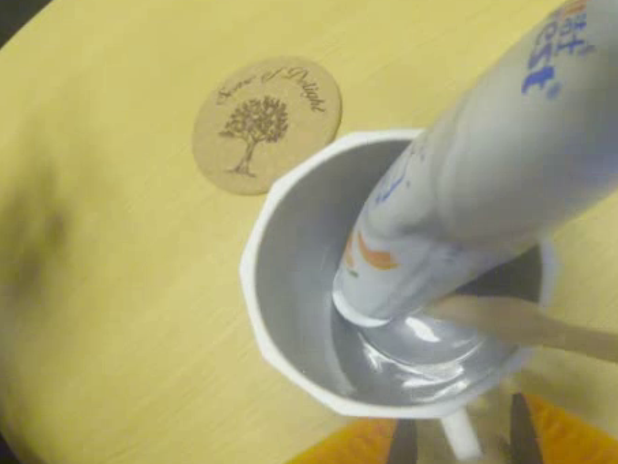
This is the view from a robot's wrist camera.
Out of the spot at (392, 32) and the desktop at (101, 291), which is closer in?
spot at (392, 32)
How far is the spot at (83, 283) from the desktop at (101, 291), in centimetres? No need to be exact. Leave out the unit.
2
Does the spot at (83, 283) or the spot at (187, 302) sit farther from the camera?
spot at (83, 283)
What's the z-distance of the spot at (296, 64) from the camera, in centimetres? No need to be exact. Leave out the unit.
26
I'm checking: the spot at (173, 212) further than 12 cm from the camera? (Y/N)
Y.
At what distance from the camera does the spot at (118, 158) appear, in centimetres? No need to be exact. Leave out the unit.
30
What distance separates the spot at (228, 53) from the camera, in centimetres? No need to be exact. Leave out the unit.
28
